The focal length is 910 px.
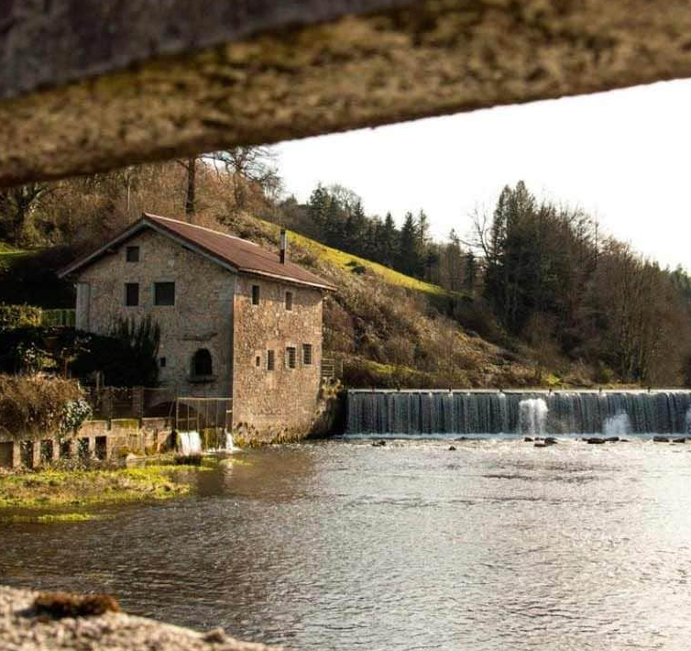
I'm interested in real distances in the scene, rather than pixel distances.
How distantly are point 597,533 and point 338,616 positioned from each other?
21.0 ft

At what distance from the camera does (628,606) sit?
9.78 meters

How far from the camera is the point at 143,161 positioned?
11.6 ft

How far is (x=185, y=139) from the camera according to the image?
331 cm

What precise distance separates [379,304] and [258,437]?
2631 cm

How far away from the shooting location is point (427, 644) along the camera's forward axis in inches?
326

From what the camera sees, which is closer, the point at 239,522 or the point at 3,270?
the point at 239,522

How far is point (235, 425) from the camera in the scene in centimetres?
2754

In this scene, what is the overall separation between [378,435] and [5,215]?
916 inches

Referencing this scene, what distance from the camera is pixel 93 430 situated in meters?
20.3

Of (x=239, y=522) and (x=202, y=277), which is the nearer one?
(x=239, y=522)

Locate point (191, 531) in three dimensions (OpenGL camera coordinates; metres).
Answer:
(-2.31, -3.07, -13.46)

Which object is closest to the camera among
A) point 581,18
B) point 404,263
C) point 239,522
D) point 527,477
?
point 581,18

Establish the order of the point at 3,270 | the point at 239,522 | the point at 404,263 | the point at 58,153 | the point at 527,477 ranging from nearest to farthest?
the point at 58,153
the point at 239,522
the point at 527,477
the point at 3,270
the point at 404,263

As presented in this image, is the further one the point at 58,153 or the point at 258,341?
the point at 258,341

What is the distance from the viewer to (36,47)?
9.71 ft

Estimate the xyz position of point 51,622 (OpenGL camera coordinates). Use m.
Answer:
(-1.46, -1.47, -4.45)

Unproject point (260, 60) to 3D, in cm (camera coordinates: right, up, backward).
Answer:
(-25, 79, -271)

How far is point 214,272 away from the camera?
28.2 m

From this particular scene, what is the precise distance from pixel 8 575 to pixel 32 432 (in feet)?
28.0

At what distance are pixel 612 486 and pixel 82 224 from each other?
1287 inches

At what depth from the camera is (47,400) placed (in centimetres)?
1840

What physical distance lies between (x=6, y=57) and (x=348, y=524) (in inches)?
479
